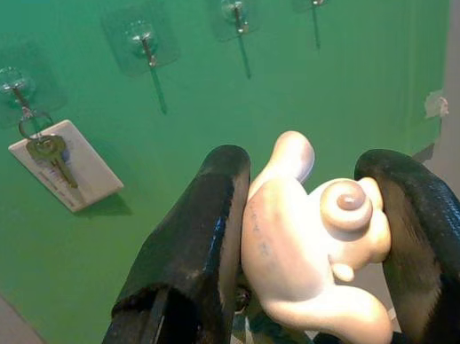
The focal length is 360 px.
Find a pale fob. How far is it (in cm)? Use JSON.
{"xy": [291, 230], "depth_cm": 7.5}
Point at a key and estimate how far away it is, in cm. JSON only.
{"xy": [49, 148], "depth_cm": 28.1}
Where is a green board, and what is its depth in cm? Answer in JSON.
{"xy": [352, 93], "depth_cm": 46.3}
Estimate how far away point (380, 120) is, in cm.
51.3
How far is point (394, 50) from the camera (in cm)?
47.7
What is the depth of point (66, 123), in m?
0.28
